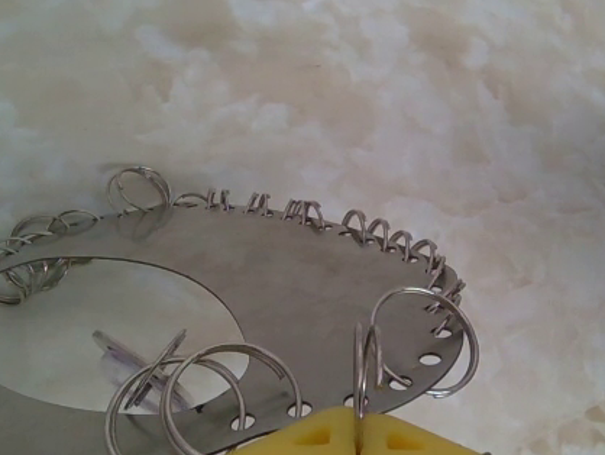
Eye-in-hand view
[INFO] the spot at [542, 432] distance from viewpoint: 0.244 metres
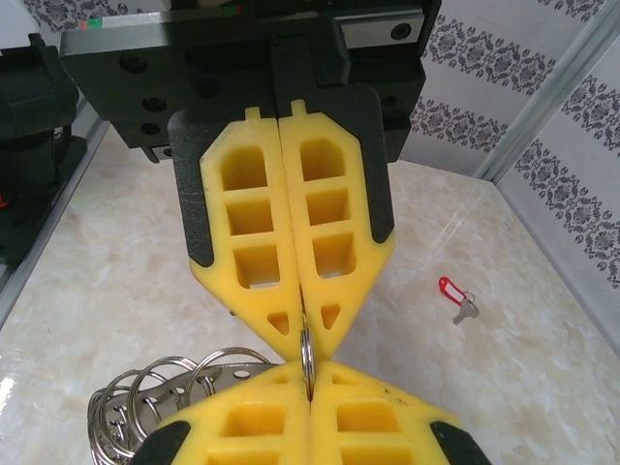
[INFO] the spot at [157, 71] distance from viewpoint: 0.098 metres
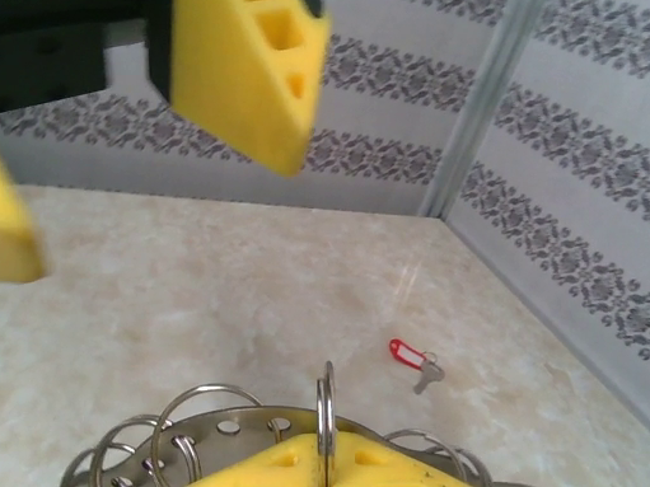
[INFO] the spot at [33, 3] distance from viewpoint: 0.130 metres
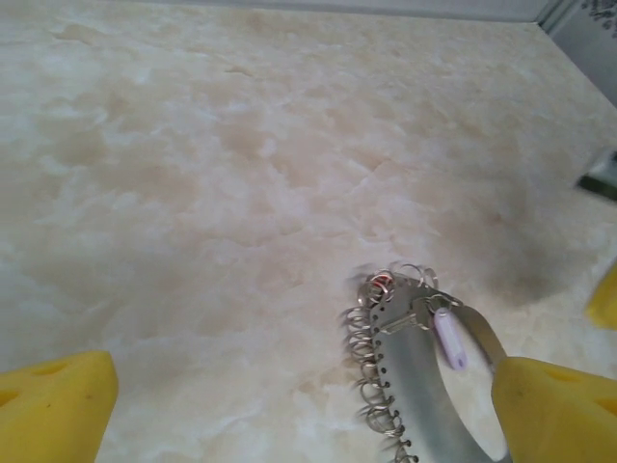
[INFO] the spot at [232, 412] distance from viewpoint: 0.236 metres
